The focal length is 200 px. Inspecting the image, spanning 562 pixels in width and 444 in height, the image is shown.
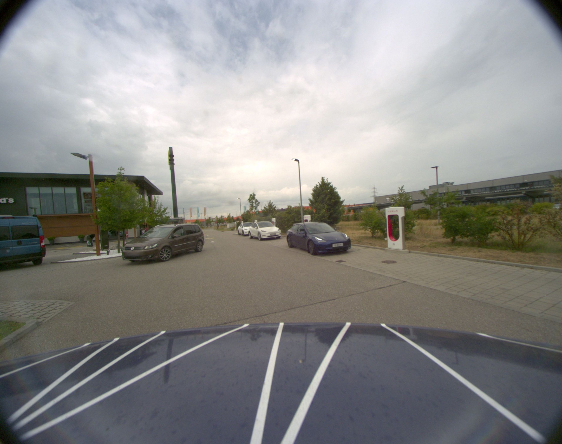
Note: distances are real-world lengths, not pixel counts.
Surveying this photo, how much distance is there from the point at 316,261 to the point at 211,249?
8128mm

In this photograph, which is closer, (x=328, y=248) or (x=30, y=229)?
(x=328, y=248)

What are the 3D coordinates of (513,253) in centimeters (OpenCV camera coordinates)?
(765, 97, 652)

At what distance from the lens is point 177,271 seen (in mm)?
7342

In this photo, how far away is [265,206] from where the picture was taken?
138 feet

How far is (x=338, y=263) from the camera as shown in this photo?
7530mm

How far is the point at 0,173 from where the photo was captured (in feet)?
76.8

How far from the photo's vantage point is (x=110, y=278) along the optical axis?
22.1 ft

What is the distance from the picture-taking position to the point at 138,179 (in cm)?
2868

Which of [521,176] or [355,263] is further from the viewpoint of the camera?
[521,176]

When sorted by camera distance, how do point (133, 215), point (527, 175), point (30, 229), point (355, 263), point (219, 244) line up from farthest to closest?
point (527, 175), point (219, 244), point (133, 215), point (30, 229), point (355, 263)

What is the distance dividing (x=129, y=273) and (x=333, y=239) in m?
8.12

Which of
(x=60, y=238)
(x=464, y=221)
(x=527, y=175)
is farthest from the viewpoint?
(x=527, y=175)

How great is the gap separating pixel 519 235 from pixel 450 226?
180cm

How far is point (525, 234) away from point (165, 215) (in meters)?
25.9

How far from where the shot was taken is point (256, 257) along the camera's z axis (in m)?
9.65

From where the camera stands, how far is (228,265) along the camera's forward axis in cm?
803

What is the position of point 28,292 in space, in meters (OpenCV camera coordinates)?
(-7.32, 1.97, 5.70)

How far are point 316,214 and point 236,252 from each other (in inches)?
350

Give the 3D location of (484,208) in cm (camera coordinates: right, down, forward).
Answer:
(2469, -190, 2405)

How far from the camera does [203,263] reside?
8.53m

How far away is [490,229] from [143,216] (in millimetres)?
18512
